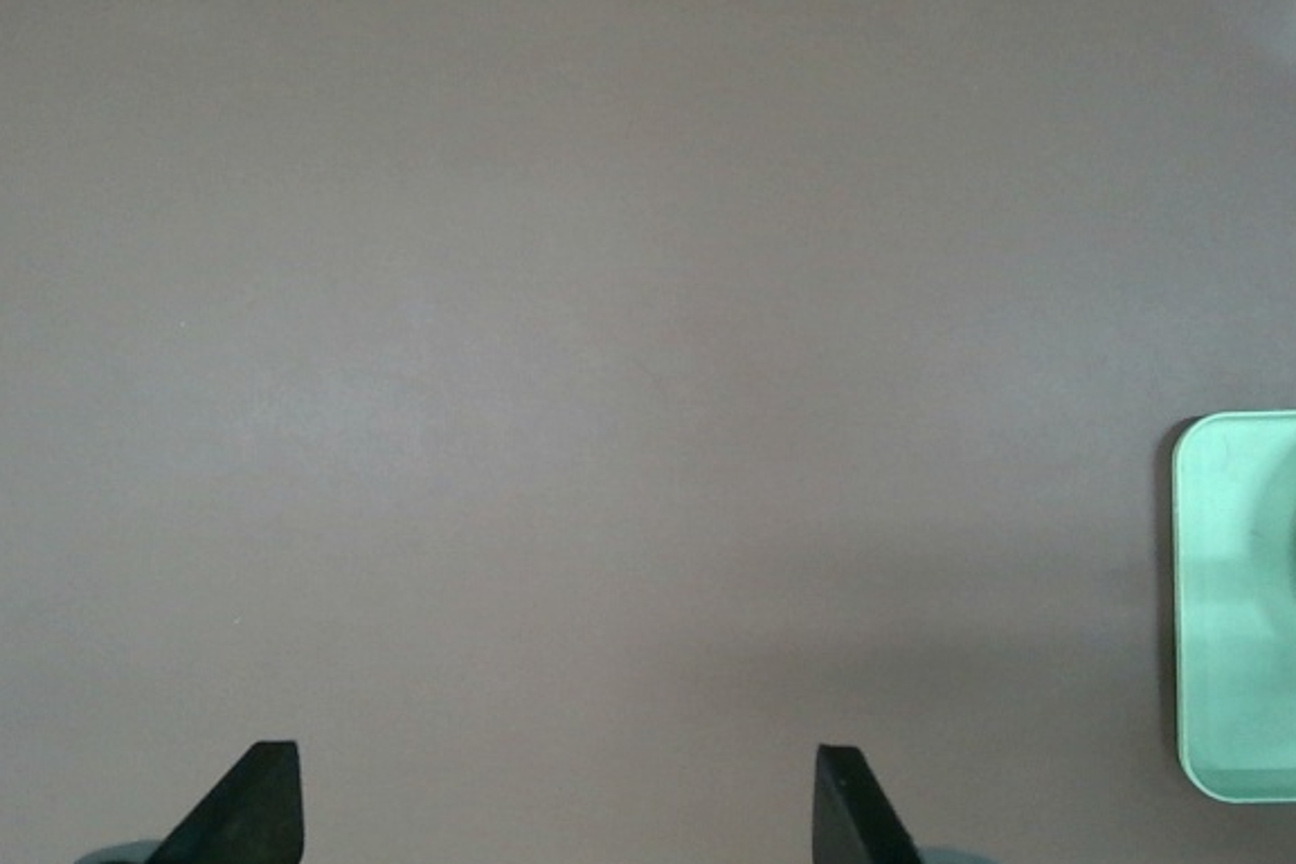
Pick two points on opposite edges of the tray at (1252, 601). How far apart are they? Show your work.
Real size ≈ 26.4 cm
Opposite edges: (1247, 412), (1247, 802)
Size in the image = 802 - 412 = 390 px
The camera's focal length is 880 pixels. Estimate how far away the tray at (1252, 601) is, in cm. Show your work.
Depth = focal length · real size / size in the image = 880 · 26.4 / 390 = 59.6 cm
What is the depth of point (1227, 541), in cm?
58.5
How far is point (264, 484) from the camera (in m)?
0.613
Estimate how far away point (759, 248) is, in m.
0.601
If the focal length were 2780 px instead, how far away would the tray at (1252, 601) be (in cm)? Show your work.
Depth = focal length · real size / size in the image = 2780 · 26.4 / 390 = 188.2 cm
